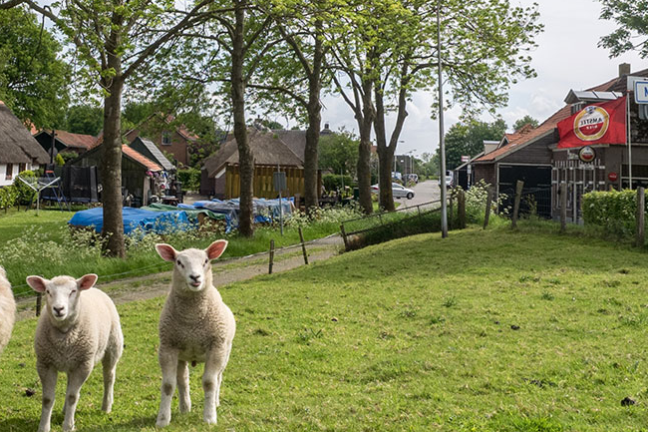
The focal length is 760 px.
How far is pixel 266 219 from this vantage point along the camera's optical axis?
106 ft

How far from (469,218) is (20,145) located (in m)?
37.6

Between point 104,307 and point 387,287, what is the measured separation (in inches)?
356

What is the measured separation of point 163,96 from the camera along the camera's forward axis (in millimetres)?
27263

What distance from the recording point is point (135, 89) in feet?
87.0

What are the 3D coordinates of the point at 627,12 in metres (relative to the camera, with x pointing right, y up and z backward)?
(4.34, 2.92, -11.12)

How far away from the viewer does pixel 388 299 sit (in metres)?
13.6

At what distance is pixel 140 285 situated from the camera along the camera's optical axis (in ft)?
56.0

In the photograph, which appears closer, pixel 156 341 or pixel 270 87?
pixel 156 341

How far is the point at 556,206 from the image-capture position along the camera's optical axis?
25.4 metres

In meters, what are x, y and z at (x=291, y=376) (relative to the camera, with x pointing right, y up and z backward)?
(-0.36, -1.74, -8.25)

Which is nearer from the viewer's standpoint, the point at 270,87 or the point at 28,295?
the point at 28,295

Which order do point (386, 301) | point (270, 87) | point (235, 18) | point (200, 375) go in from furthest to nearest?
point (270, 87) > point (235, 18) > point (386, 301) > point (200, 375)

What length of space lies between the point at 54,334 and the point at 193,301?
1.16 meters

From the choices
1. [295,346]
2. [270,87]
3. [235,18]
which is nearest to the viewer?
[295,346]

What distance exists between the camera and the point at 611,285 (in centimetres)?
1387

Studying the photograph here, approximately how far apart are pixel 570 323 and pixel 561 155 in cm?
1502

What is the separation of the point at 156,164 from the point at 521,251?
45.0 meters

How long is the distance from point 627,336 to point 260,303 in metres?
6.05

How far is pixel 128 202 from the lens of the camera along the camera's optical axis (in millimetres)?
49626

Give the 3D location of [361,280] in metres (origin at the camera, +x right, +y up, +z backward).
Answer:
(0.78, -1.38, -16.22)

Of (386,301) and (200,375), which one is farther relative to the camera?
(386,301)

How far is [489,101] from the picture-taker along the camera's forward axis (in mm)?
30254
